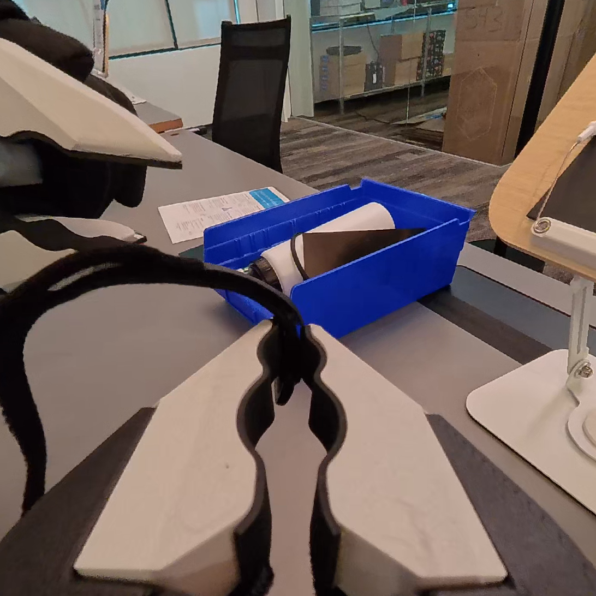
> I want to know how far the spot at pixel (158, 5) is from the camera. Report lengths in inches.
187.5 in.
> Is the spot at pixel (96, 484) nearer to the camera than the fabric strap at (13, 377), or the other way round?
The spot at pixel (96, 484).
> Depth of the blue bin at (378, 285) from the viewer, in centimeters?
53.3 cm.
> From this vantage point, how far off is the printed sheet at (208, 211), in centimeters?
101.8 cm.
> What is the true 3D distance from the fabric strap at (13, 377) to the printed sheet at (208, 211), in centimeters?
93.3 cm.
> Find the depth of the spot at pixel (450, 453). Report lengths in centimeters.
8.1 cm.
